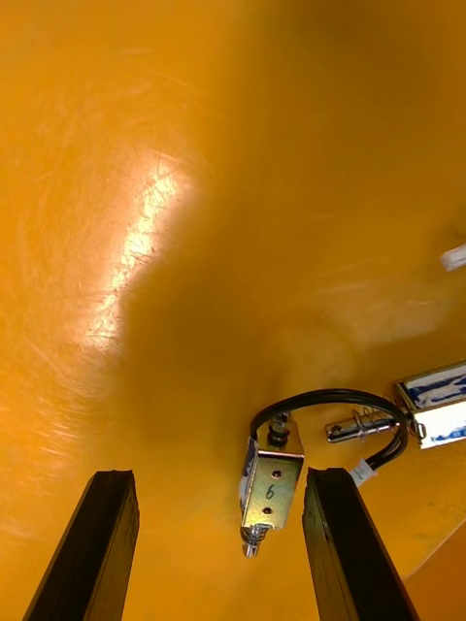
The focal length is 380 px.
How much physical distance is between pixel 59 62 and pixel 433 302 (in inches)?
4.41

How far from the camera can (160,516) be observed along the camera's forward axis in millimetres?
134

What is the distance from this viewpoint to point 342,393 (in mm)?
100

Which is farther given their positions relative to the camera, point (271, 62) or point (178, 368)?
point (178, 368)

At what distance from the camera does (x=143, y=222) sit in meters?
0.098

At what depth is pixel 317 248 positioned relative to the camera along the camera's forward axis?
100 millimetres

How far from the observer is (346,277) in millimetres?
103

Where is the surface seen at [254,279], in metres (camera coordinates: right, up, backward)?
(0.008, 0.006, -0.103)

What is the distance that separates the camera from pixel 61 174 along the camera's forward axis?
94 millimetres

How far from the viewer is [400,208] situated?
0.317 feet

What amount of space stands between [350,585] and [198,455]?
0.202 ft

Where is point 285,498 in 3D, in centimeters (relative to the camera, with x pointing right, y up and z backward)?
(1.8, -5.8, -11.1)

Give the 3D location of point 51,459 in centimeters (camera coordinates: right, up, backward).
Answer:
(-5.7, -5.2, -12.5)

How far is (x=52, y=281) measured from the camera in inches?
4.09

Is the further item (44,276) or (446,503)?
(446,503)

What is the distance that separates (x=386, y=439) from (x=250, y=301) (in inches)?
2.57

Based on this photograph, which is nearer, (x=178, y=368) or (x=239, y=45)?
(x=239, y=45)

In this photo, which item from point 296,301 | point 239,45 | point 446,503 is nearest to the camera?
point 239,45

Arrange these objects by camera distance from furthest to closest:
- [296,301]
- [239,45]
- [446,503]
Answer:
[446,503], [296,301], [239,45]

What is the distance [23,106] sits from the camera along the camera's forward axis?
0.089 meters

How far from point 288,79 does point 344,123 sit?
0.054 feet

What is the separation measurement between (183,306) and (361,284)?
49 mm

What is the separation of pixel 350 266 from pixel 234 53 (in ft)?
0.192
